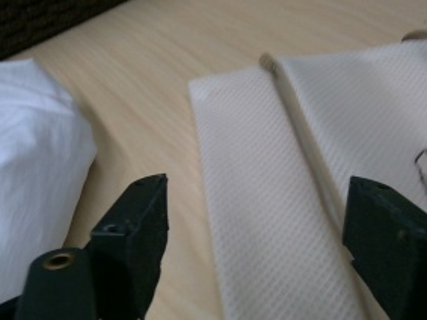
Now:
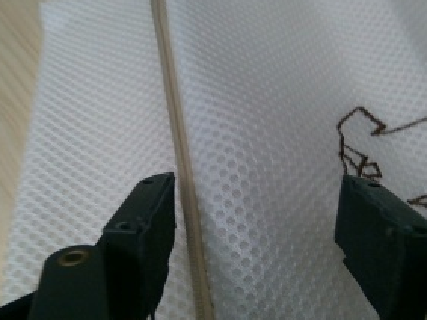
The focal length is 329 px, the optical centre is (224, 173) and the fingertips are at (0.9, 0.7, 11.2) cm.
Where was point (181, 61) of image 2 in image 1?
[304, 120]
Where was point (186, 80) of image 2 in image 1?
[310, 133]
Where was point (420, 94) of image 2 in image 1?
out of view
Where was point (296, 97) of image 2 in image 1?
[382, 143]
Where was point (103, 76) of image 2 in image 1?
[245, 130]
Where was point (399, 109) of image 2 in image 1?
out of view
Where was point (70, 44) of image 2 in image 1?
[214, 108]
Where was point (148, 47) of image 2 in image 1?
[275, 109]
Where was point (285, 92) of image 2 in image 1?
[375, 140]
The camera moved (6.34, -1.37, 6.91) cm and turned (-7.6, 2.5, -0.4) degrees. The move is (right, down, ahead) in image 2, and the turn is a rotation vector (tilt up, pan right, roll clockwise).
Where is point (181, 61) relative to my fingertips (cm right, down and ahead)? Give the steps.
Match in image 1: (304, 120)
Lens distortion: small
Corrected for the turn = (304, 120) rotated by (7.6, -2.5, 0.4) degrees = (292, 75)
Parallax in x = 292 − 181 = 111 px
Pixels from centre = 292 − 224 = 68 px
Depth = (focal length × move right − pixels from centre × move ahead) ÷ parallax = (329 × 6.34 − 68 × 6.91) ÷ 111 = (2085.86 − 469.88) ÷ 111 = 1615.98 ÷ 111 = 14.6 cm
Right of the camera = (x − centre x) × depth ÷ focal length = (181 − 224) × 14.6 ÷ 329 = -1.9 cm
Down from the camera = (y − centre y) × depth ÷ focal length = (61 − 173) × 14.6 ÷ 329 = -5.0 cm
From the fingertips = (right, down, depth) − fingertips = (-1.9, -5.0, 14.6) − (0.9, 0.7, 11.2) = (-2.8, -5.7, 3.4) cm
Between the fingers? no
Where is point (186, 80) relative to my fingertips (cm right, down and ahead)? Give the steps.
Match in image 1: (310, 133)
Lens distortion: small
Corrected for the turn = (310, 133) rotated by (7.6, -2.5, 0.4) degrees = (297, 89)
Parallax in x = 297 − 186 = 111 px
Pixels from centre = 297 − 224 = 73 px
Depth = (focal length × move right − pixels from centre × move ahead) ÷ parallax = (329 × 6.34 − 73 × 6.91) ÷ 111 = (2085.86 − 504.43) ÷ 111 = 1581.43 ÷ 111 = 14.2 cm
Right of the camera = (x − centre x) × depth ÷ focal length = (186 − 224) × 14.2 ÷ 329 = -1.6 cm
Down from the camera = (y − centre y) × depth ÷ focal length = (80 − 173) × 14.2 ÷ 329 = -4.0 cm
From the fingertips = (right, down, depth) − fingertips = (-1.6, -4.0, 14.2) − (0.9, 0.7, 11.2) = (-2.5, -4.7, 3.0) cm
Between the fingers? no
